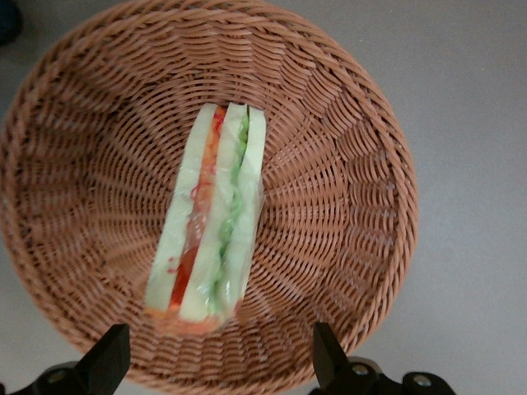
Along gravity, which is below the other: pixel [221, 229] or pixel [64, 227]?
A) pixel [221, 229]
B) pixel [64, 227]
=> B) pixel [64, 227]
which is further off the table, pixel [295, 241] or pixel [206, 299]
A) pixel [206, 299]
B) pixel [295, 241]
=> A) pixel [206, 299]
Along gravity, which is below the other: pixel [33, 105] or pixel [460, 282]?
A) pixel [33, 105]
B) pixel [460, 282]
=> B) pixel [460, 282]
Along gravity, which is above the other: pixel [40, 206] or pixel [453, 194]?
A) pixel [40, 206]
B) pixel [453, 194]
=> A) pixel [40, 206]
